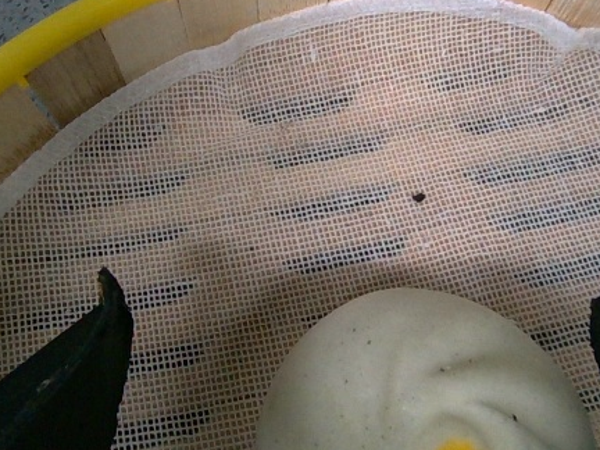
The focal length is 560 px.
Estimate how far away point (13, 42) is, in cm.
10.1
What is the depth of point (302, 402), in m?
0.09
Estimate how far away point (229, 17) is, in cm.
12.2
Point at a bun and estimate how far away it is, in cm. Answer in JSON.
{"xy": [424, 411], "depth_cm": 8.1}
